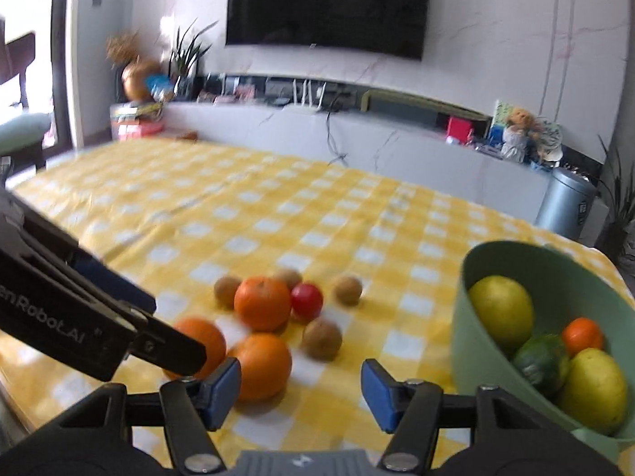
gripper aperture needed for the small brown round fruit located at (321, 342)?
I'd estimate 2.8 centimeters.
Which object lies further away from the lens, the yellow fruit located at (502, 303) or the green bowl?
I'd go with the green bowl.
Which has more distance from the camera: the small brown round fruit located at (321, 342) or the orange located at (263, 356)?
The small brown round fruit is farther.
